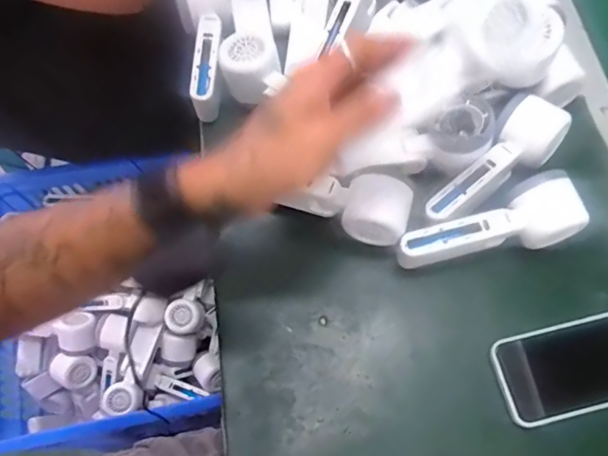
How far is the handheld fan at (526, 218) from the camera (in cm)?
42.6
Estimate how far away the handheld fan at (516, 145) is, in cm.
43.9
